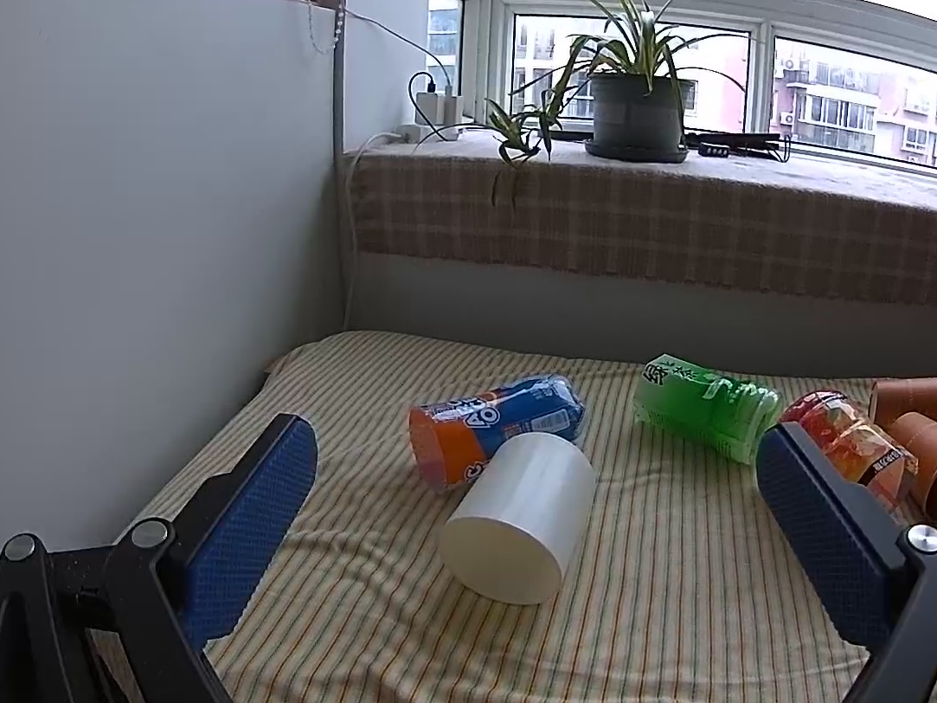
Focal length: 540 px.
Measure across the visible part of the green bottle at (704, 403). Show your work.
Physical span ≈ 6.0 cm
Edge pixels: (689, 439), (719, 371)
Span in pixels = sqrt((719 - 689)^2 + (439 - 371)^2) = 74 px
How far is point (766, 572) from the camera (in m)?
0.282
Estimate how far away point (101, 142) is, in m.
0.304
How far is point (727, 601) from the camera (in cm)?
26.4
